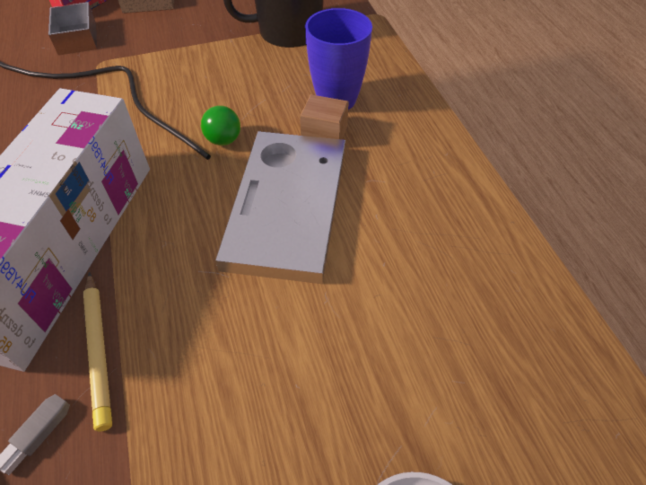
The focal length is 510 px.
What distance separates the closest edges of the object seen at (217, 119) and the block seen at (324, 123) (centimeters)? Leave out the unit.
6.1
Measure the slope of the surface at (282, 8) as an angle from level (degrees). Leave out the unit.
88
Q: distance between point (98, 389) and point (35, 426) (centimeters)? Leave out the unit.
4.4
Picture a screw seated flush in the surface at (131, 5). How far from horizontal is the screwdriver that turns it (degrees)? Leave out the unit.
0
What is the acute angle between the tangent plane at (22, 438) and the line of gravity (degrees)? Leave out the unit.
90
